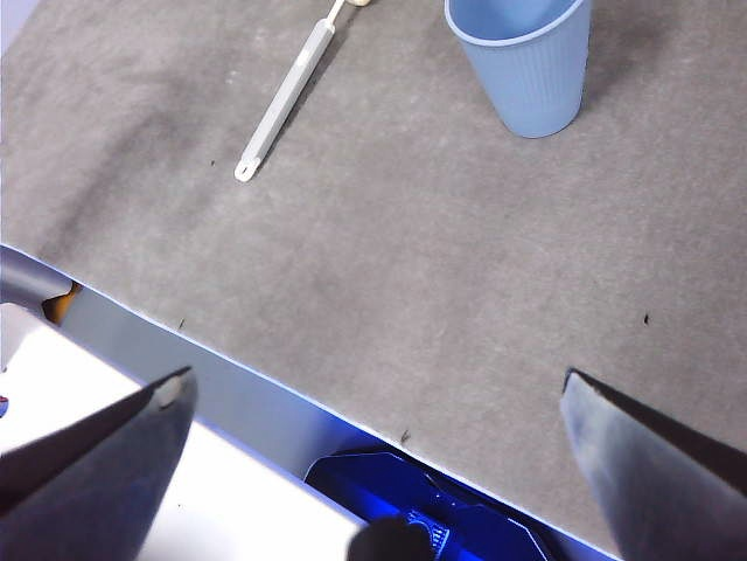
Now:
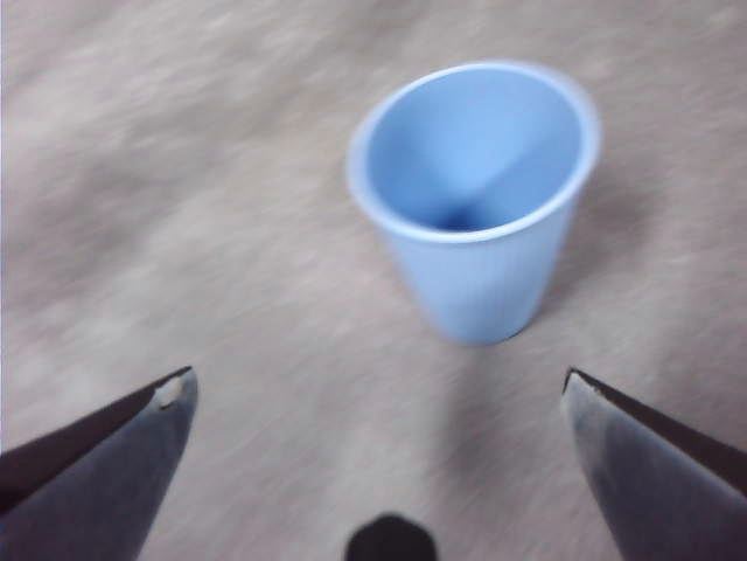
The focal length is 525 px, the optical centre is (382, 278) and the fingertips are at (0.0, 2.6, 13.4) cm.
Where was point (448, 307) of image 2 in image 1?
[514, 105]
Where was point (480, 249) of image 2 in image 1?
[528, 48]
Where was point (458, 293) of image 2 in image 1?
[519, 88]
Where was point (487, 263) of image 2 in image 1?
[534, 59]
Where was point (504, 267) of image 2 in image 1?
[546, 61]
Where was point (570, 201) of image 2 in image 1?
[587, 3]
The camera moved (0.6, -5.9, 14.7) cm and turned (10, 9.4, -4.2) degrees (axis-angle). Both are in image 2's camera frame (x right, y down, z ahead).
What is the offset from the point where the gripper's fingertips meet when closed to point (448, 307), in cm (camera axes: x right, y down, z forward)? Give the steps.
Match in image 1: (514, 105)
Lens distortion: small
Without the rotation = (514, 105) rotated by (-10, -9.4, 4.2) degrees = (430, 212)
Disparity in y = 212 - 307 = -95 px
Pixels from centre = 212 - 278 = -66 px
Depth = (focal length * move down - pixels from centre * move ahead) / disparity = (525 * (-5.9) - (-66) * 14.7) / (-95) = (-3097.5 - (-970.2)) / (-95) = -2127.3 / (-95) = 22.4 cm
Right of the camera = (x - centre x) * depth / focal length = (448 - 382) * 22.4 / 525 = 2.8 cm
Down from the camera = (y - centre y) * depth / focal length = (307 - 278) * 22.4 / 525 = 1.2 cm
From the fingertips = (right, down, depth) - fingertips = (2.8, 1.2, 22.4) - (0.0, 2.6, 13.4) = (2.8, -1.4, 9.0) cm
Between the fingers? no
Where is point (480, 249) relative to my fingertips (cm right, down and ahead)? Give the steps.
Match in image 1: (528, 48)
Lens distortion: small
Without the rotation = (528, 48) rotated by (-10, -9.4, 4.2) degrees = (445, 163)
Disparity in y = 163 - 249 = -86 px
Pixels from centre = 163 - 278 = -115 px
Depth = (focal length * move down - pixels from centre * move ahead) / disparity = (525 * (-5.9) - (-115) * 14.7) / (-86) = (-3097.5 - (-1690.5)) / (-86) = -1407 / (-86) = 16.4 cm
Right of the camera = (x - centre x) * depth / focal length = (480 - 382) * 16.4 / 525 = 3.1 cm
Down from the camera = (y - centre y) * depth / focal length = (249 - 278) * 16.4 / 525 = -0.9 cm
From the fingertips = (right, down, depth) - fingertips = (3.1, -0.9, 16.4) - (0.0, 2.6, 13.4) = (3.1, -3.5, 3.0) cm
Between the fingers? no
